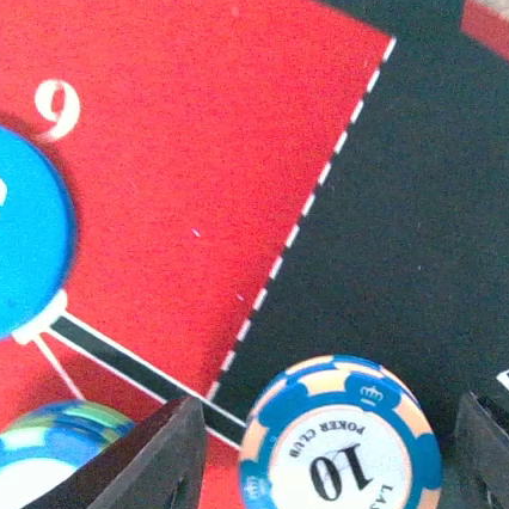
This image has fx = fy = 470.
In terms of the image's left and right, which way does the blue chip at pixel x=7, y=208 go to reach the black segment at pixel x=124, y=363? Right.
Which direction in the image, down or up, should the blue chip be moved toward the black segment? Down.
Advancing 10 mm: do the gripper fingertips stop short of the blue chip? Yes.
